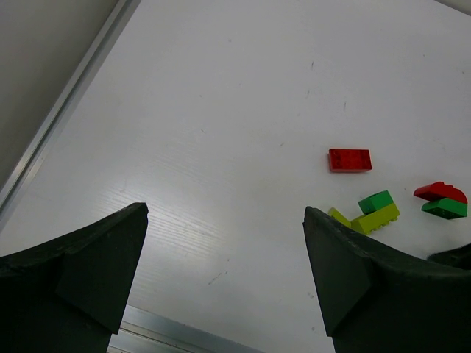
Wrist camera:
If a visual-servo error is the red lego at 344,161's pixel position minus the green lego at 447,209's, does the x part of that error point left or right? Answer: left
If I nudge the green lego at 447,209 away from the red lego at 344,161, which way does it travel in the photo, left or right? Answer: right
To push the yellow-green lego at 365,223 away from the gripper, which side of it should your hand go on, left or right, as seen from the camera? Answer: left
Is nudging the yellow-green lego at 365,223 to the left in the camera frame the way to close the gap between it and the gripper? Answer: yes
